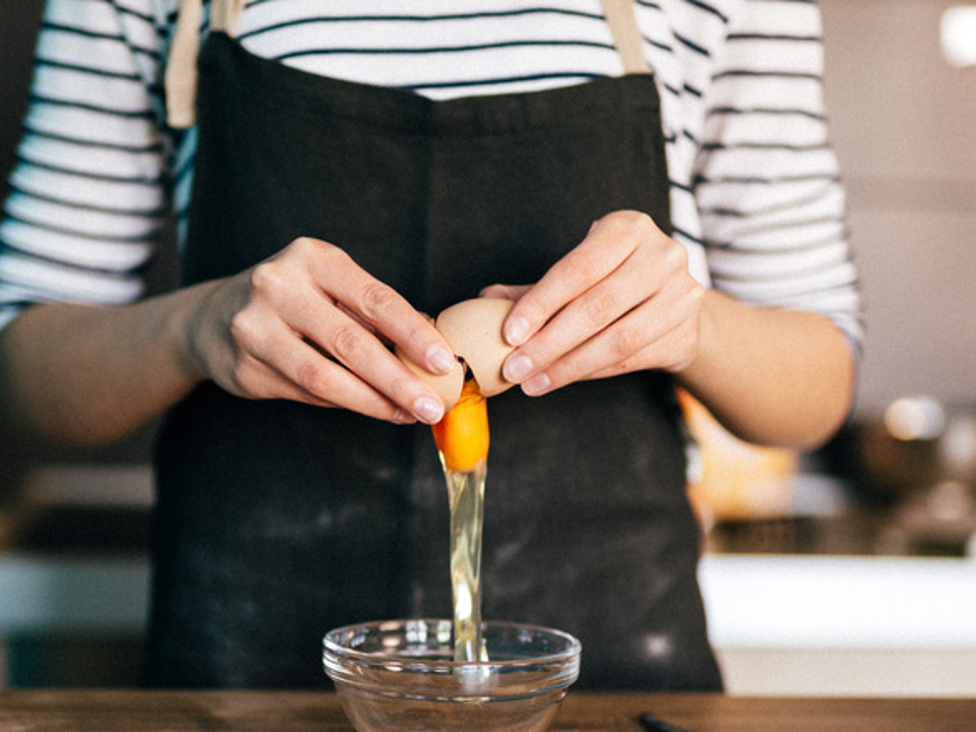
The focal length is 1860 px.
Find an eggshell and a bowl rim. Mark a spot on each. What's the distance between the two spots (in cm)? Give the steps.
Eggshell: pixel (478, 340), depth ≈ 87.0 cm
Bowl rim: pixel (443, 662), depth ≈ 79.3 cm
Difference across the image ≈ 13.9 cm
Depth difference = 87.0 - 79.3 = 7.7 cm
Distance = sqrt(difference across the image^2 + depth difference^2) = sqrt(13.9^2 + 7.7^2) = 15.9 cm
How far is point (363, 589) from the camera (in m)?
1.029
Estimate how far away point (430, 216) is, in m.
1.032
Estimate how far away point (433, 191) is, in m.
1.035
